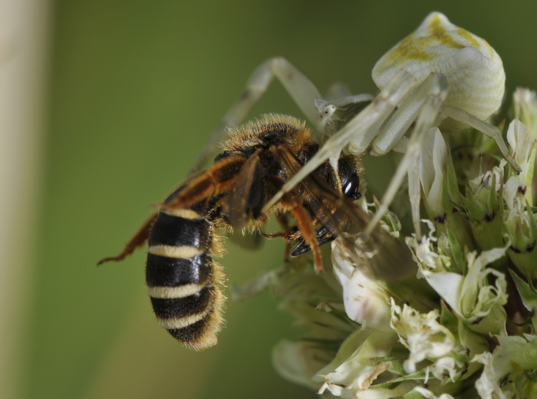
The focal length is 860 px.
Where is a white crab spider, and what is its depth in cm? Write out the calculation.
Position in the image: (407, 84)
Edges: (198, 162), (504, 79)
Size in pixels = sqrt((504 - 198)**2 + (162 - 79)**2) = 317 px
True size ~ 1.4 cm
Depth = focal length * true size / size in pixels = 860 * 1.4 / 317 = 3.8 cm
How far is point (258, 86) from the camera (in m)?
0.045
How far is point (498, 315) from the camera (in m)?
0.034
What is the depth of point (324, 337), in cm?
4.3
